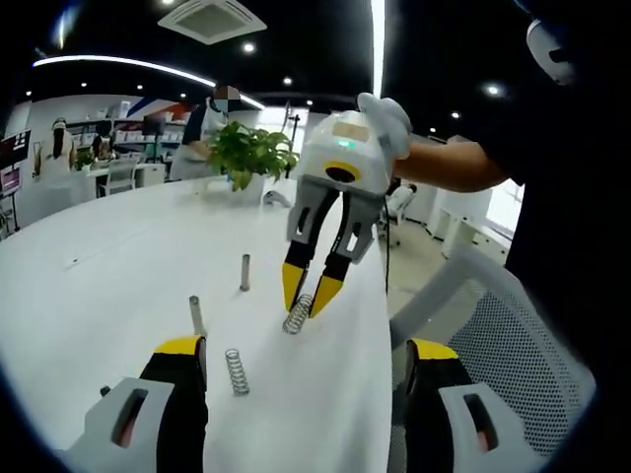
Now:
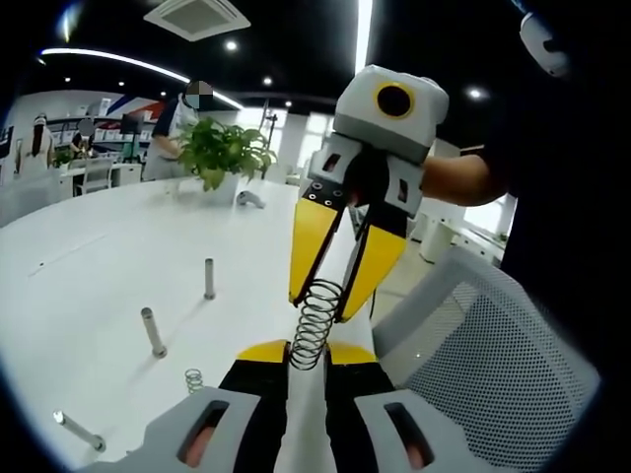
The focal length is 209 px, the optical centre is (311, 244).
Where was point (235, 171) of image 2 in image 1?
[262, 173]
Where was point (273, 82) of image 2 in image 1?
[293, 82]
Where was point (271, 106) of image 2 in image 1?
[293, 106]
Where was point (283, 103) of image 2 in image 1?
[304, 103]
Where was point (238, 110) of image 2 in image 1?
[259, 110]
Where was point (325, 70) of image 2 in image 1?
[344, 69]
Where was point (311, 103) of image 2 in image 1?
[331, 102]
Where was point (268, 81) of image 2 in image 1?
[288, 81]
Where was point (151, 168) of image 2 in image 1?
[177, 169]
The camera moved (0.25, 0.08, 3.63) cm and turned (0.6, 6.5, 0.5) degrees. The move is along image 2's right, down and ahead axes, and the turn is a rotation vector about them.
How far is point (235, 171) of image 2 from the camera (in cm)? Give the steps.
In image 1: (262, 173)
Lens distortion: too large to triangulate
Depth by eye ≈ 69.4 cm
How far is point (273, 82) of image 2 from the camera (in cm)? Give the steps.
In image 1: (293, 82)
Lens distortion: too large to triangulate
Depth by eye ≈ 342.2 cm
